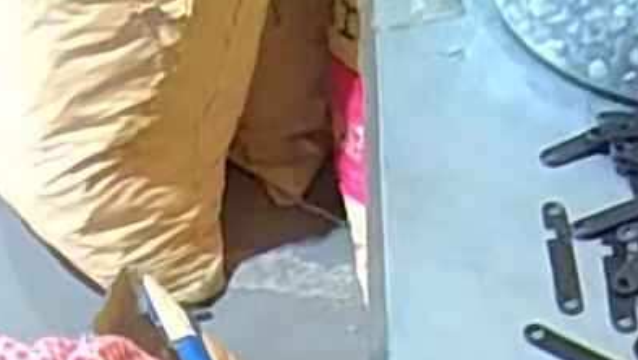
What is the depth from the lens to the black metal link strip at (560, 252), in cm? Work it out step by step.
Opposite edges: (552, 201), (572, 317)
Real size across the view ≈ 4.2 cm
Size in the image = sqrt((572 - 552)^2 + (317 - 201)^2) = 118 px
Focal length ≈ 1140 px
Depth = focal length * real size / size in the image = 1140 * 4.2 / 118 = 40.6 cm
